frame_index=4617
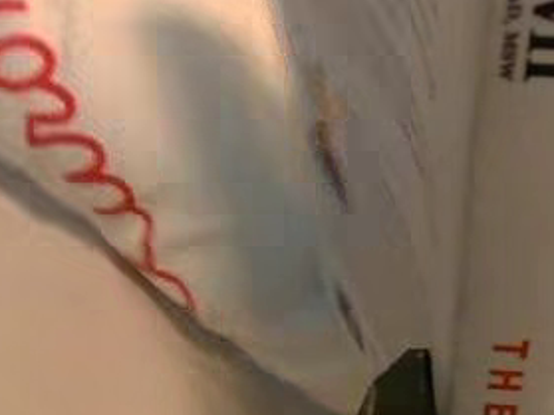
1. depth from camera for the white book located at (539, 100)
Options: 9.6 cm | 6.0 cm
6.0 cm
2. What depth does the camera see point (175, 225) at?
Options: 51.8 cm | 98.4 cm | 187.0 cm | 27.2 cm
27.2 cm
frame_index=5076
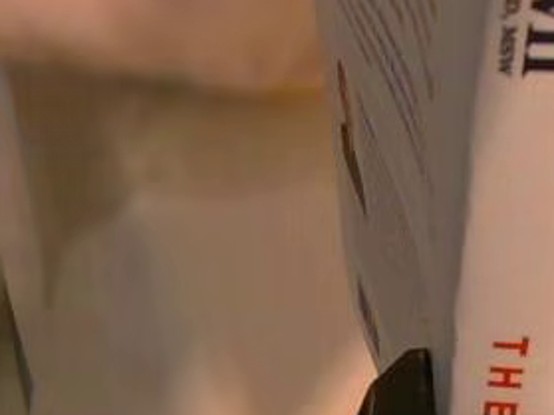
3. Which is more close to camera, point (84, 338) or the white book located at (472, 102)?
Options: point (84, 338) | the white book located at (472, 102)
the white book located at (472, 102)
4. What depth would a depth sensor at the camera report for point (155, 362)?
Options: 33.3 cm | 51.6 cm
33.3 cm
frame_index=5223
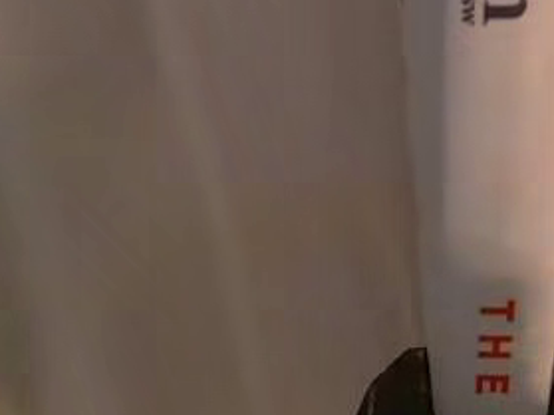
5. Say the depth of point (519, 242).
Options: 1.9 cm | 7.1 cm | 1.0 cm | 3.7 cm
7.1 cm
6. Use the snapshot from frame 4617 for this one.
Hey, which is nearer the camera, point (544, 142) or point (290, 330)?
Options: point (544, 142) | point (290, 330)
point (544, 142)
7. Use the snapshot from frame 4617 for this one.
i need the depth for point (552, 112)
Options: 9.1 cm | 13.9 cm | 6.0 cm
6.0 cm
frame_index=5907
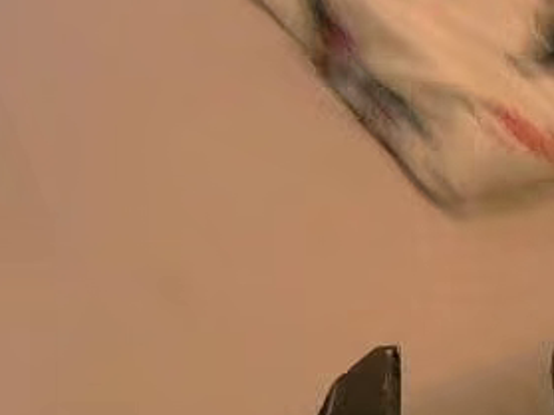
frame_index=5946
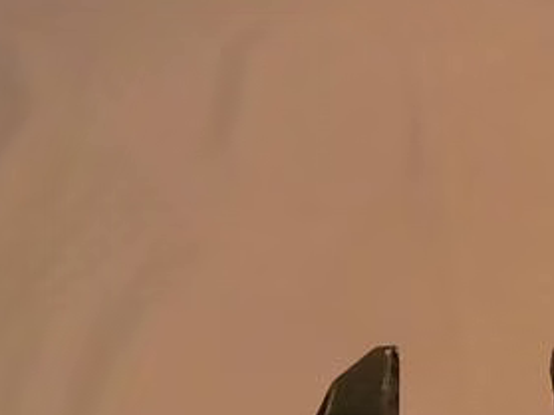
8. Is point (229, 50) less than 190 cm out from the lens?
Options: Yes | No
Yes
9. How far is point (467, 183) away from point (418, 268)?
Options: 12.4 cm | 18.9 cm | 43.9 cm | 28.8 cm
12.4 cm
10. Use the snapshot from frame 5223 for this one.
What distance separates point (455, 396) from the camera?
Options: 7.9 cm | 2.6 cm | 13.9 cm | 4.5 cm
7.9 cm
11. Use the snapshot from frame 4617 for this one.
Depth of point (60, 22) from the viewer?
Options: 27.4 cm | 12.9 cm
27.4 cm
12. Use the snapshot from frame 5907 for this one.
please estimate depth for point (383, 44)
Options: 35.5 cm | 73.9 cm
73.9 cm
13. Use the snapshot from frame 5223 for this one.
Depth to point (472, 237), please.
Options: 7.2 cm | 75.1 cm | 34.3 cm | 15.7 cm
7.2 cm
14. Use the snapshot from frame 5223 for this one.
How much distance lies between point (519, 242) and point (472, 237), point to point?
0.4 cm.
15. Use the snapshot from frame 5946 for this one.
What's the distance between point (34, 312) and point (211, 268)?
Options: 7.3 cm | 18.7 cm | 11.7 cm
11.7 cm
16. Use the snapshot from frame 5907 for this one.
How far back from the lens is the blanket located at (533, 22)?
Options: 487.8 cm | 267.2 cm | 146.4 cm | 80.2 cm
80.2 cm
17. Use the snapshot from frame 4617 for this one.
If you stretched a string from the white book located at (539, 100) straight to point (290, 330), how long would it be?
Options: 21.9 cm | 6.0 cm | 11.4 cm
21.9 cm
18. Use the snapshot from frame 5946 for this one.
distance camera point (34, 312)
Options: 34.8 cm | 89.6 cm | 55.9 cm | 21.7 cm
55.9 cm
